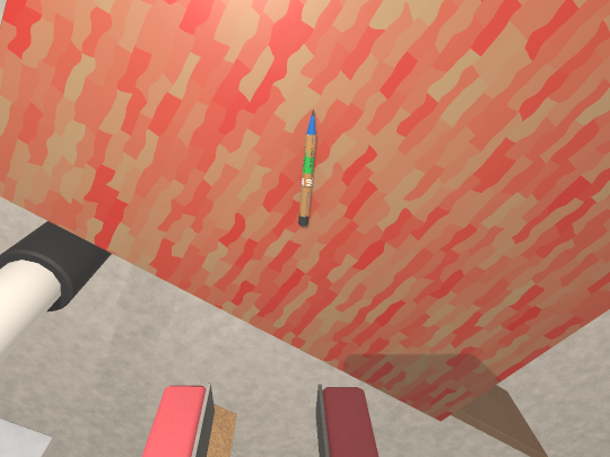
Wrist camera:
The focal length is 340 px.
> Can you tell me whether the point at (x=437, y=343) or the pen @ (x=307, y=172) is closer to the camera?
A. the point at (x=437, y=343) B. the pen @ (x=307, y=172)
B
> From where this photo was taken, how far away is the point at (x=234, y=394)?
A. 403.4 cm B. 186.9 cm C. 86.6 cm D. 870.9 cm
B
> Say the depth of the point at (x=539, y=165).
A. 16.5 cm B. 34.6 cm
B
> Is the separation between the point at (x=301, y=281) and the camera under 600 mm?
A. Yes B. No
A
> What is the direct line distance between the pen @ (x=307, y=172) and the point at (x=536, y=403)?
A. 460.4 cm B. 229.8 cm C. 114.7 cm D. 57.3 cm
B
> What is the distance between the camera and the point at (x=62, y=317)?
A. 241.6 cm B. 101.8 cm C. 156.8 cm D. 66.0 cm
C
